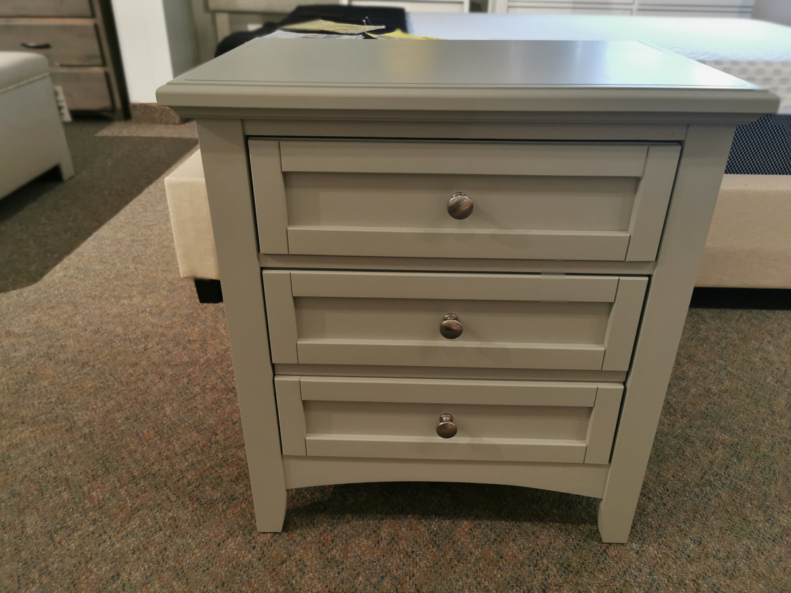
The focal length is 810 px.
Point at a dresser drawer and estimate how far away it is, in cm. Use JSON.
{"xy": [473, 173], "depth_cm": 93.4}
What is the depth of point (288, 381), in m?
1.057
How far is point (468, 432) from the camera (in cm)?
110.6
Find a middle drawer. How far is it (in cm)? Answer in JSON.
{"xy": [450, 340], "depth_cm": 103.6}
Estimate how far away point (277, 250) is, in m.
0.973
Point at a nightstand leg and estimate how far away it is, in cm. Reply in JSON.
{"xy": [662, 321], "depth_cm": 100.4}
